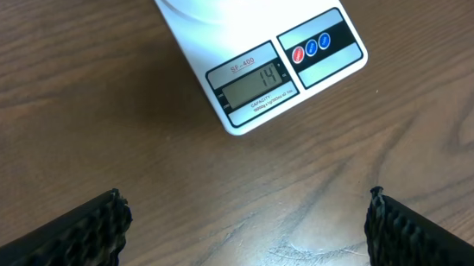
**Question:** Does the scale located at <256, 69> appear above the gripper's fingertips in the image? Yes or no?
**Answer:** Yes.

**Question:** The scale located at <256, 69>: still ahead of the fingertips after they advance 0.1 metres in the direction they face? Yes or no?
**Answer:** Yes.

